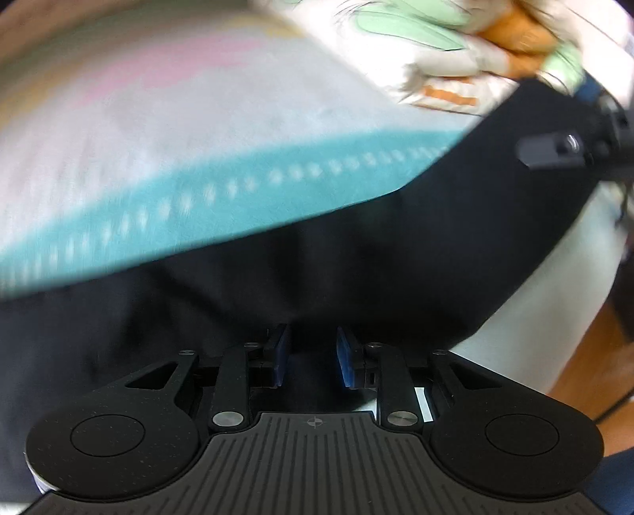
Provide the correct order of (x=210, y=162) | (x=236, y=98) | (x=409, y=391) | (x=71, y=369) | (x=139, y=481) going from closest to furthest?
1. (x=139, y=481)
2. (x=409, y=391)
3. (x=71, y=369)
4. (x=210, y=162)
5. (x=236, y=98)

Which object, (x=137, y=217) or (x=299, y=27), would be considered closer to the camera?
(x=137, y=217)

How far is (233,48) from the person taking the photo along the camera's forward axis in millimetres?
382

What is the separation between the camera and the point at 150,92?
29.5cm

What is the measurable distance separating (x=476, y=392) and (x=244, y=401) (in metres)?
0.062

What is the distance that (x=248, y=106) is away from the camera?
0.292 metres

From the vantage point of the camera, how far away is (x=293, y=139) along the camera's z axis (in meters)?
0.271

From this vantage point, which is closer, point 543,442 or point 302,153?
point 543,442

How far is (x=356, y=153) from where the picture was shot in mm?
274

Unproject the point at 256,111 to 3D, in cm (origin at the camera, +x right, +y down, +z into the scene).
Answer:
(-6.8, -18.4, 28.9)

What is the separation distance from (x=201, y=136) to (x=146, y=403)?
27.0 cm

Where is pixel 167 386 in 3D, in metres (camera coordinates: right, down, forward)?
(-0.043, 0.031, 0.072)

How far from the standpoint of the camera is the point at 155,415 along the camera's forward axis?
0.060 metres

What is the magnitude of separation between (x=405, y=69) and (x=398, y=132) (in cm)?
9.3

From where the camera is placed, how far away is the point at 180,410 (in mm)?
63

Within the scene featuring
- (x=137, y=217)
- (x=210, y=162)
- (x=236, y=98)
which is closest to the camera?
(x=137, y=217)

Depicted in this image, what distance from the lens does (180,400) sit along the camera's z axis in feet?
0.231

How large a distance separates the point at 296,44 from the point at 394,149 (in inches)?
13.01

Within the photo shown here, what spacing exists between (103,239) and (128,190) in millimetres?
53

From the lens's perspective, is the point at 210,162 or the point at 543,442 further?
the point at 210,162

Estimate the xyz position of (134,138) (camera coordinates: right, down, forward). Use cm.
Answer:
(-19.6, -14.7, 24.7)

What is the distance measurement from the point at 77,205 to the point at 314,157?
0.230m

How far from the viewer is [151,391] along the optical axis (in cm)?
6.8
